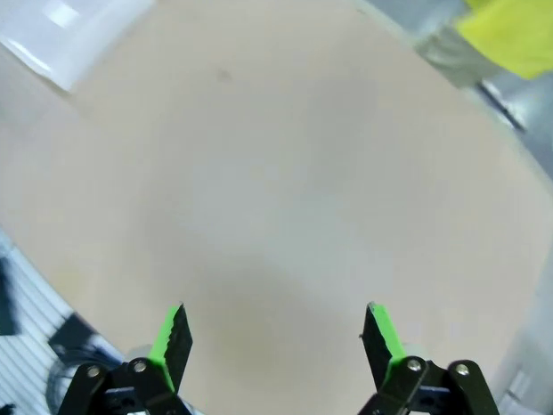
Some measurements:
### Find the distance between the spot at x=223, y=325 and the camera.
About 0.357 m.

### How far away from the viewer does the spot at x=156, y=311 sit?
About 0.351 m.

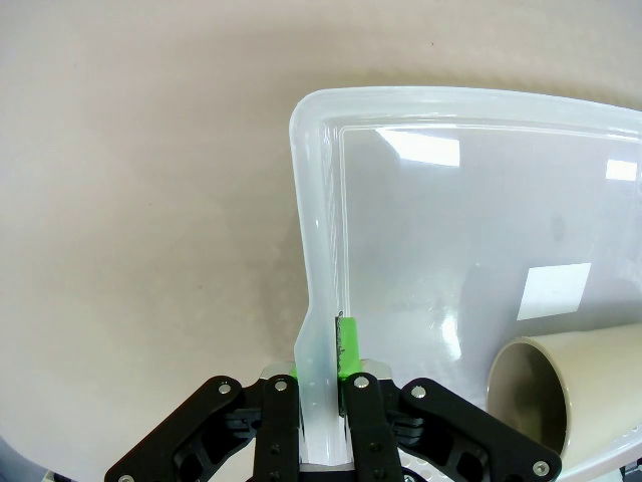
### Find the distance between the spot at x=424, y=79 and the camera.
About 0.149 m.

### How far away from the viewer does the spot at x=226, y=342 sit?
About 0.208 m.

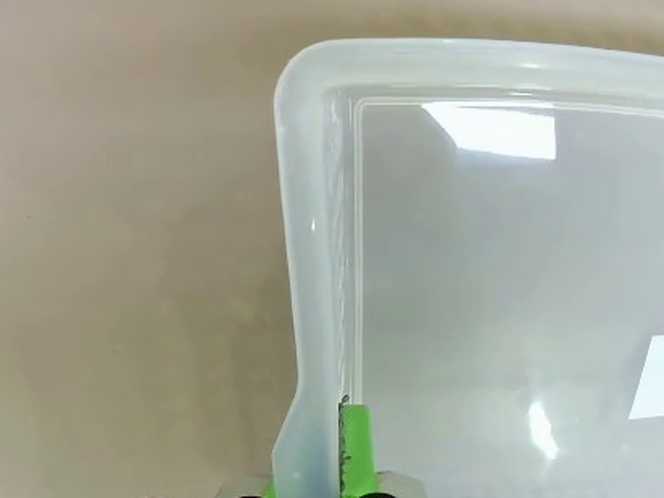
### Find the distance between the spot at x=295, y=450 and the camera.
About 0.119 m.

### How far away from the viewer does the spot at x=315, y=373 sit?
About 0.133 m.

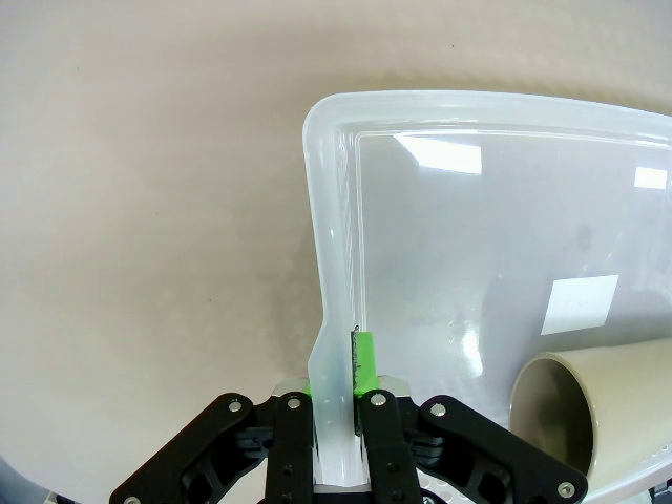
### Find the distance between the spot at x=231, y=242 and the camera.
About 0.181 m.

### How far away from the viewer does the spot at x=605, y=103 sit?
About 0.144 m.

